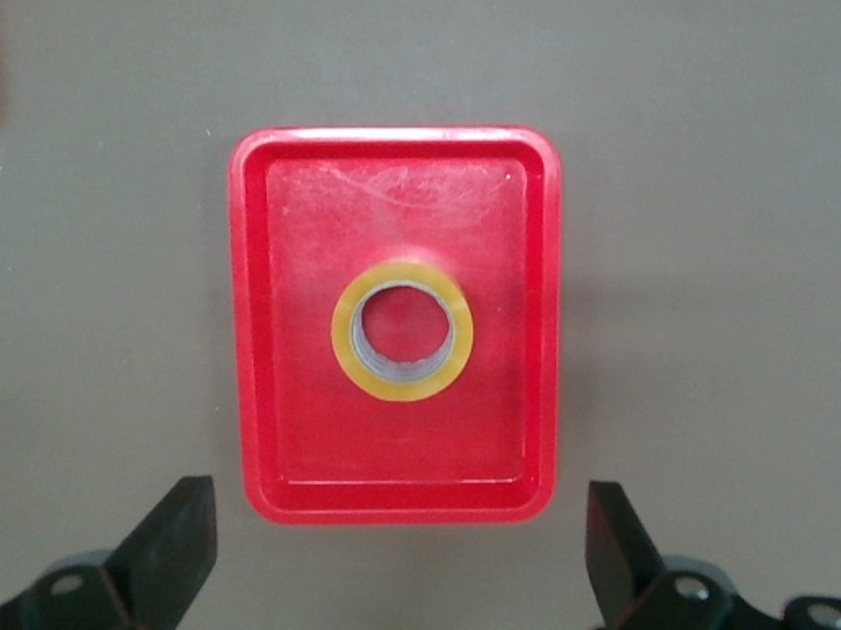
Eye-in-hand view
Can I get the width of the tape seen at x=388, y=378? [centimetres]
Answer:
10.9 cm, roughly.
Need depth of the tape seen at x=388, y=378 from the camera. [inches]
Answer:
19.8 in.
